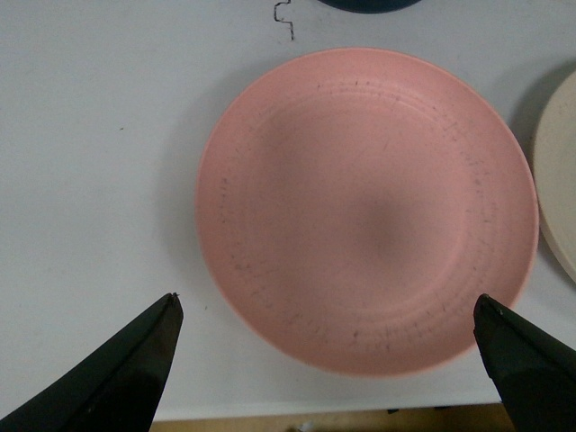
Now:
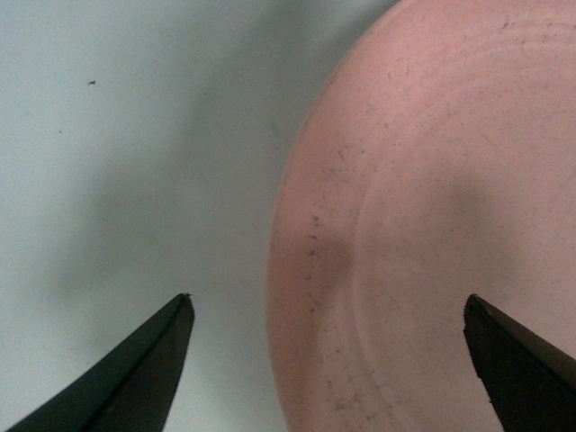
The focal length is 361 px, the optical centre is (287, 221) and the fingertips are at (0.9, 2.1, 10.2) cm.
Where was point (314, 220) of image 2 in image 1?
[224, 180]
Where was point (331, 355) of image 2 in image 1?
[234, 245]
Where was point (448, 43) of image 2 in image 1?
[289, 96]
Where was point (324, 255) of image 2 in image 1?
[230, 197]
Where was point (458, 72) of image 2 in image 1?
[298, 109]
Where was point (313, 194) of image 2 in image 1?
[223, 168]
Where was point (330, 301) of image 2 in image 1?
[233, 219]
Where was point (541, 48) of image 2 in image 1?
[341, 95]
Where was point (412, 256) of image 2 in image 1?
[277, 197]
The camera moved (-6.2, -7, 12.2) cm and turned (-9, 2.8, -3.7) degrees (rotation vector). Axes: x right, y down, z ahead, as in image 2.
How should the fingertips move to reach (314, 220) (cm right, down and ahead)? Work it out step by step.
Match in image 1: (224, 180)
Lens distortion: small
With the camera's turn undone = (224, 180) rotated by (9, -2.8, 3.7) degrees = (208, 116)
Parallax in x = 208 − 314 = -106 px
Pixels from centre = 208 − 287 = -79 px
Depth = (focal length × move right − pixels from centre × move ahead) ÷ parallax = (361 × (-6.2) − (-79) × 12.2) ÷ (-106) = (-2238.2 − (-963.8)) ÷ (-106) = -1274.4 ÷ (-106) = 12.0 cm
Right of the camera = (x − centre x) × depth ÷ focal length = (314 − 287) × 12.0 ÷ 361 = 0.9 cm
Down from the camera = (y − centre y) × depth ÷ focal length = (220 − 221) × 12.0 ÷ 361 = 0.0 cm
Offset = (right, down, depth) − fingertips = (0.9, 0.0, 12.0) − (0.9, 2.1, 10.2) = (0.0, -2.1, 1.8) cm
If I closed now, would that point be between the fingertips? no
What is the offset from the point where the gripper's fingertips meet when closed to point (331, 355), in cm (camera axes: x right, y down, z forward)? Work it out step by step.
Match in image 1: (234, 245)
Lens distortion: small
With the camera's turn undone = (234, 245) rotated by (9, -2.8, 3.7) degrees = (216, 184)
Parallax in y = 184 − 355 = -171 px
Pixels from centre = 184 − 221 = -37 px
Depth = (focal length × move down − pixels from centre × move ahead) ÷ parallax = (361 × (-7) − (-37) × 12.2) ÷ (-171) = (-2527 − (-451.4)) ÷ (-171) = -2075.6 ÷ (-171) = 12.1 cm
Right of the camera = (x − centre x) × depth ÷ focal length = (331 − 287) × 12.1 ÷ 361 = 1.5 cm
Down from the camera = (y − centre y) × depth ÷ focal length = (355 − 221) × 12.1 ÷ 361 = 4.5 cm
Offset = (right, down, depth) − fingertips = (1.5, 4.5, 12.1) − (0.9, 2.1, 10.2) = (0.6, 2.4, 1.9) cm
If I closed now, would that point be between the fingertips? no
